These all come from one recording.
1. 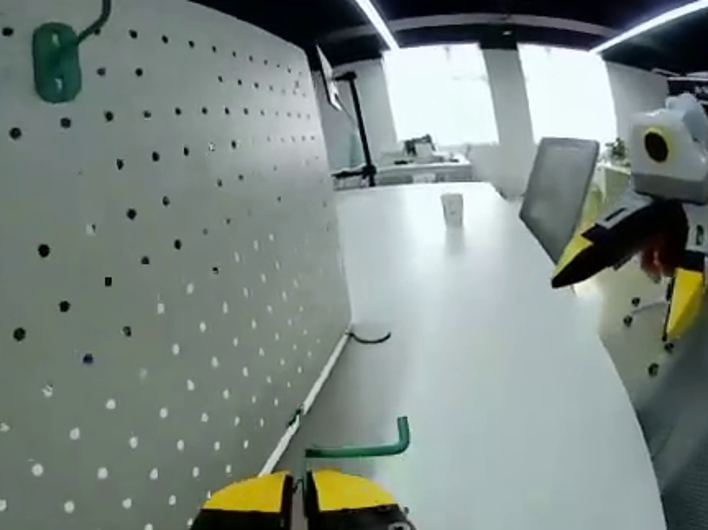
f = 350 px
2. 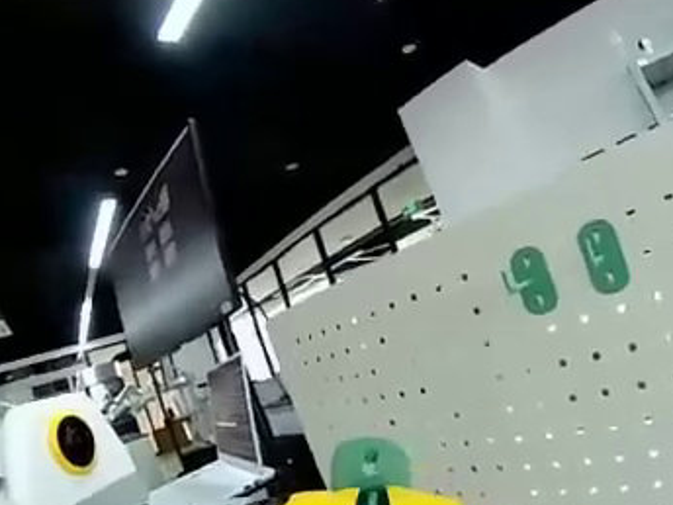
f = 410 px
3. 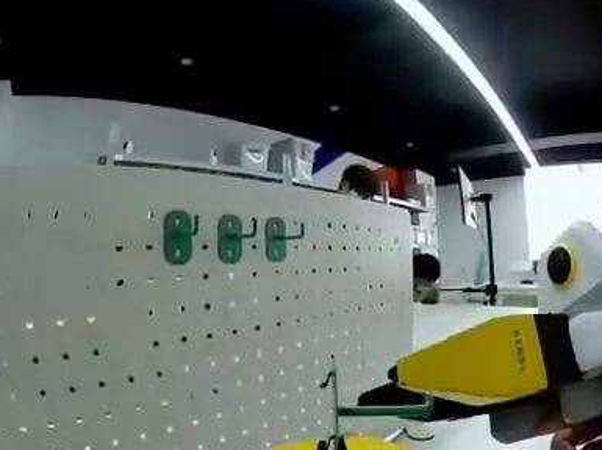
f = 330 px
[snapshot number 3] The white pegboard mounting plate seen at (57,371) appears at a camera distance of 17.8cm.
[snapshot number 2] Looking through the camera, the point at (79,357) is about 498.7cm away.
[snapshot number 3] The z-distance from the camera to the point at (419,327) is 130.0cm.
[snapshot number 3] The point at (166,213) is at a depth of 25.9cm.
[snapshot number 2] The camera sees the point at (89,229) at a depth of 339.0cm.
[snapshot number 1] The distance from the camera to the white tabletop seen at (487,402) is 30.9cm.
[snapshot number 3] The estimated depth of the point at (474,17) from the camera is 213.6cm.
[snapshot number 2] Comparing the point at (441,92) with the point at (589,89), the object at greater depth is the point at (441,92).
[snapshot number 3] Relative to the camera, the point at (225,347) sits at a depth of 27.9cm.
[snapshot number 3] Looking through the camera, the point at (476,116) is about 369.4cm away.
